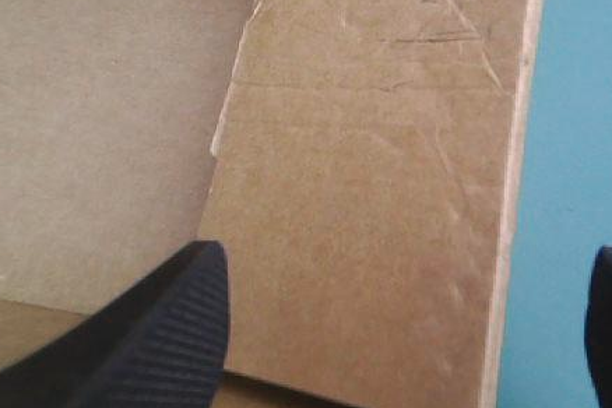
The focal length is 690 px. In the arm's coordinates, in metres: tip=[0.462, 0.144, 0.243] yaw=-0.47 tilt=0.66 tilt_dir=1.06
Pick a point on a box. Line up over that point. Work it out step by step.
Box: at (292, 87)
Going straight down, the gripper lands at: (388, 310)
Offset right in the picture: about -0.030 m
Offset up in the picture: about 0.059 m
Picture right, in the arm's axes = (cos(yaw), sin(yaw)) = (cos(-0.47), sin(-0.47)) = (0.892, -0.453)
Picture up, in the arm's axes = (-sin(yaw), cos(yaw)) = (0.453, 0.892)
Move = offset right * picture right + offset up * picture up = -0.030 * (0.892, -0.453) + 0.059 * (0.453, 0.892) = (0.000, 0.066) m
Target = tip + move = (0.462, 0.144) + (0.000, 0.066) = (0.462, 0.210) m
Distance to move = sqrt(0.000^2 + 0.066^2) = 0.066 m
Lined up to begin with (within 0.02 m)? 0.066 >= 0.02, so no
